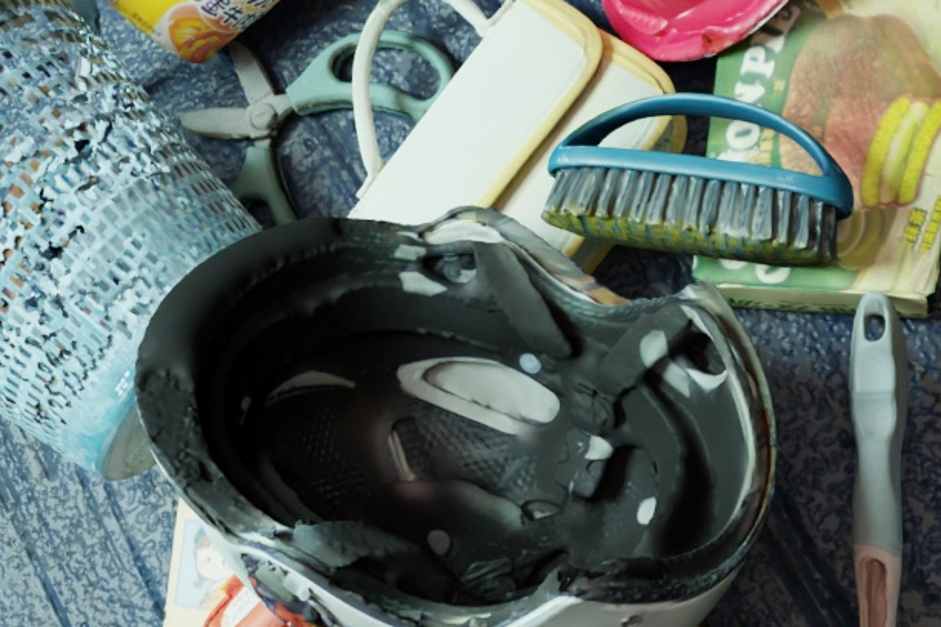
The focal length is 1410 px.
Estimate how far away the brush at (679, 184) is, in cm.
64.6
